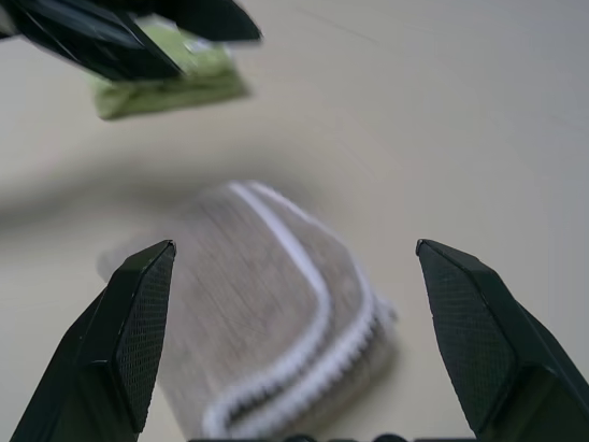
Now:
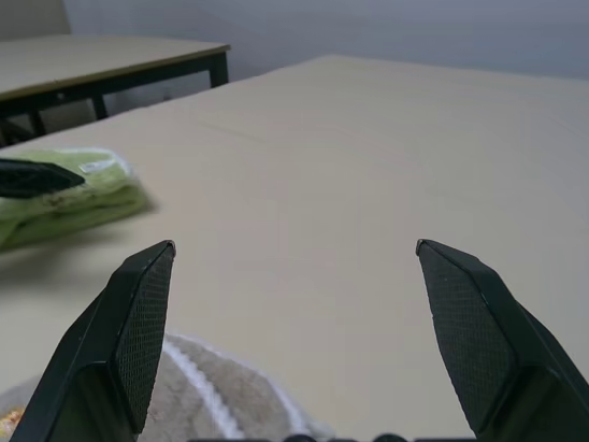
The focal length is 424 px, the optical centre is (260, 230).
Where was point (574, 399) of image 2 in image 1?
on the gripper
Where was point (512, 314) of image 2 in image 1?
on the gripper
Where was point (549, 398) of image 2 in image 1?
on the gripper
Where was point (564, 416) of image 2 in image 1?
on the gripper
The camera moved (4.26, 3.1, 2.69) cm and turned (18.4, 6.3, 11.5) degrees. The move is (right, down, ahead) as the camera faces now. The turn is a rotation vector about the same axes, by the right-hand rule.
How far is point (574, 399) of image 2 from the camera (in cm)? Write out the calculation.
Same point in image 1: it moves with the camera, so can't triangulate
Depth ≈ 6.8 cm
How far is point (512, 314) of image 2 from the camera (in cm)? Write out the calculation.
Same point in image 1: it moves with the camera, so can't triangulate
Depth ≈ 8.5 cm
